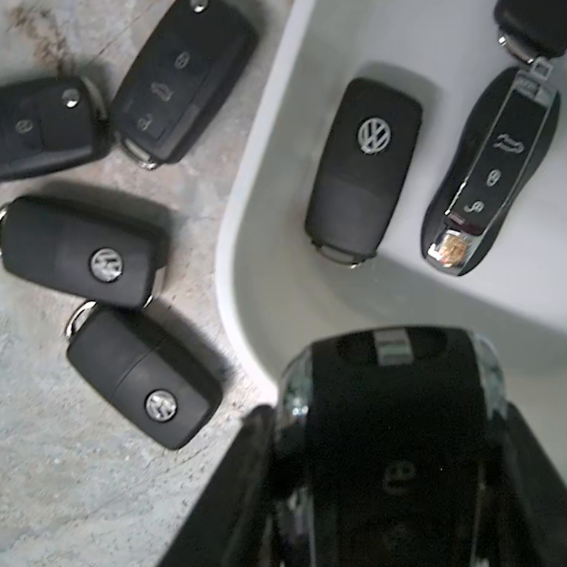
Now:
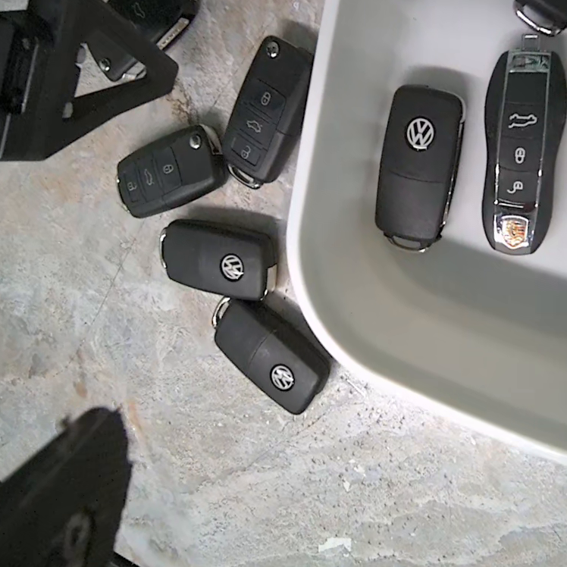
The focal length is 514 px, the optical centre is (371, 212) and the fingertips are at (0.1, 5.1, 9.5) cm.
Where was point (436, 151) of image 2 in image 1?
[389, 158]
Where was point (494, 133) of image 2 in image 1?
[473, 151]
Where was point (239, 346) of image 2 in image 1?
[106, 365]
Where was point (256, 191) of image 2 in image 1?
[148, 172]
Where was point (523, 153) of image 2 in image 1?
[497, 176]
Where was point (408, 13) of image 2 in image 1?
out of view
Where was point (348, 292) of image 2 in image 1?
[273, 310]
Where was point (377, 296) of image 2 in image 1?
[299, 315]
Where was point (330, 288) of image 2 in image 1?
[259, 303]
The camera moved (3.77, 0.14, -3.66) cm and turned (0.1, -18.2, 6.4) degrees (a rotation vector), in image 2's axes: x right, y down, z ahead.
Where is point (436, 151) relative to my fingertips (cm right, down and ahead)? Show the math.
In image 1: (389, 158)
Lens distortion: small
Corrected for the turn = (389, 158) rotated by (-0.1, 18.2, -6.4) degrees = (553, 144)
Disparity in x = 553 - 436 = 117 px
Pixels from centre = 553 - 371 = 182 px
Depth = (focal length * move right - pixels from centre * move ahead) / disparity = (514 * 3.77 - 182 * (-3.66)) / 117 = (1937.78 - (-666.12)) / 117 = 2603.9 / 117 = 22.3 cm
Right of the camera = (x - centre x) * depth / focal length = (436 - 371) * 22.3 / 514 = 2.8 cm
Down from the camera = (y - centre y) * depth / focal length = (151 - 212) * 22.3 / 514 = -2.6 cm
Offset = (right, down, depth) - fingertips = (2.8, -2.6, 22.3) - (0.1, 5.1, 9.5) = (2.7, -7.7, 12.8) cm
Between the fingers? no
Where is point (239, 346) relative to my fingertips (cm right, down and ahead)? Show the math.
In image 1: (106, 365)
Lens distortion: small
Corrected for the turn = (106, 365) rotated by (-0.1, 18.2, -6.4) degrees = (305, 369)
Disparity in x = 305 - 239 = 66 px
Pixels from centre = 305 - 371 = -66 px
Depth = (focal length * move right - pixels from centre * move ahead) / disparity = (514 * 3.77 - (-66) * (-3.66)) / 66 = (1937.78 - 241.56) / 66 = 1696.22 / 66 = 25.7 cm
Right of the camera ≈ -6.6 cm
Down from the camera ≈ 6.3 cm
Offset = (right, down, depth) - fingertips = (-6.6, 6.3, 25.7) - (0.1, 5.1, 9.5) = (-6.7, 1.2, 16.2) cm
Between the fingers? no
